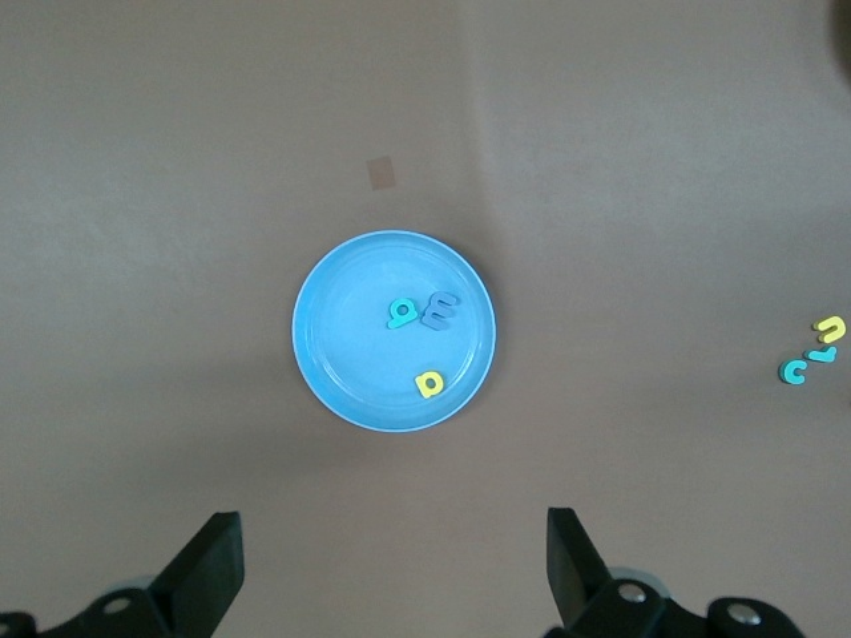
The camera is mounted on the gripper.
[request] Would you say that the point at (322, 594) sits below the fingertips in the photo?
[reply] Yes
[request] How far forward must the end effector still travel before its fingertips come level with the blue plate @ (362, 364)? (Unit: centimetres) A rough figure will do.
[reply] 36 centimetres
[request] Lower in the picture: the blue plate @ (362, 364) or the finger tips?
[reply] The finger tips
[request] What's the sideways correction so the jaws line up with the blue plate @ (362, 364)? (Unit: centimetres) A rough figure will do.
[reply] Left: 6 centimetres
